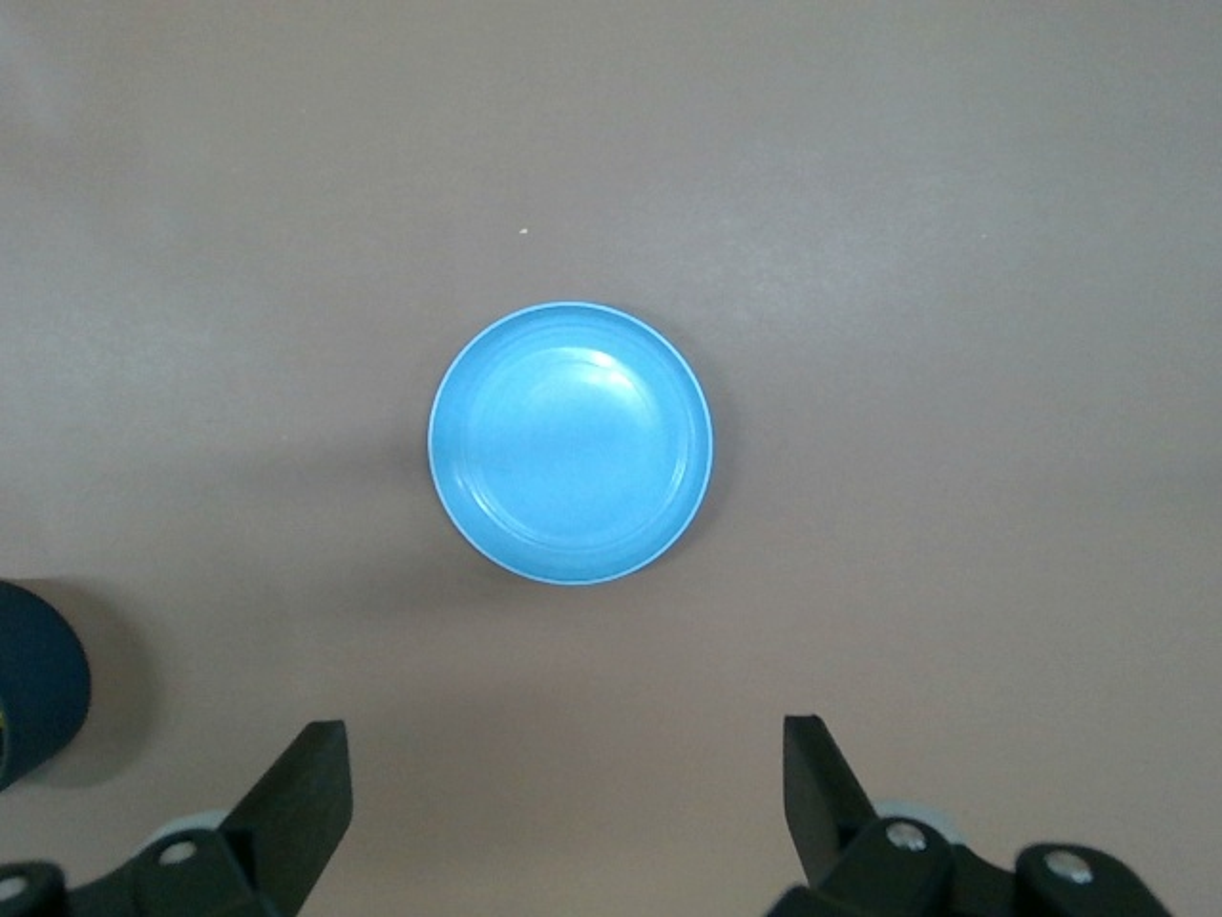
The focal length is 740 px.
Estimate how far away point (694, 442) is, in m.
0.516
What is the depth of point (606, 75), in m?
0.497
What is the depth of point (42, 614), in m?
0.559
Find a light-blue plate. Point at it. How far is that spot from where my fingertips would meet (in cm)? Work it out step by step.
Where the fingertips would meet: at (566, 730), depth ≈ 16.4 cm
Light-blue plate: at (569, 428), depth ≈ 52.6 cm
Forward = object depth − fingertip depth = 52.6 − 16.4 = 36.2 cm
Right of the fingertips ≈ -2.2 cm
Down from the fingertips ≈ -8.3 cm
Total distance = √(forward² + right² + down²) = √(36.2² + (-2.2)² + (-8.3)²) = 37.2 cm
